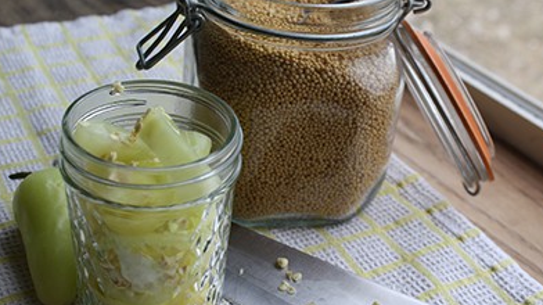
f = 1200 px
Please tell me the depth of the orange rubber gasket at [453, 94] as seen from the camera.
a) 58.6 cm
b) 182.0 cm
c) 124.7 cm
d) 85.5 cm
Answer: a
